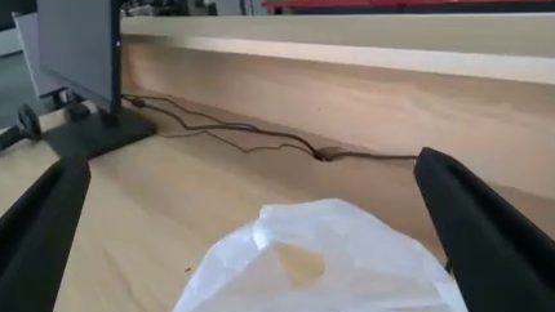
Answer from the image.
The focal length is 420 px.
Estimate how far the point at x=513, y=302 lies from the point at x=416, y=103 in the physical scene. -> 18.1 inches.
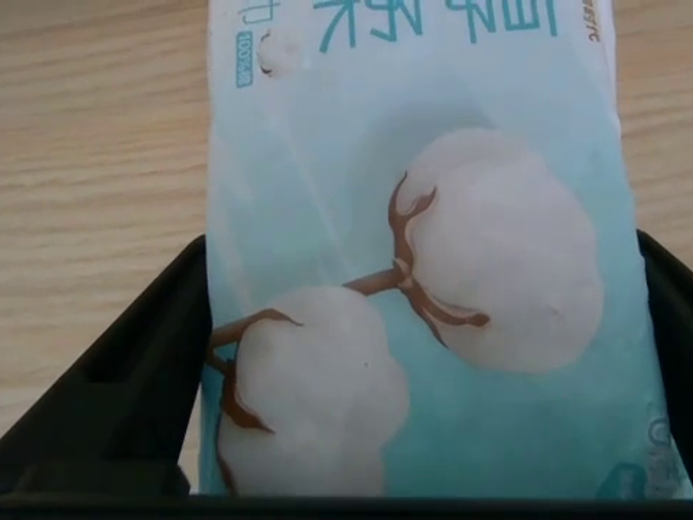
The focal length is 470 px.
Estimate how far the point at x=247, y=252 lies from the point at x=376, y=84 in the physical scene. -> 1.9 inches.
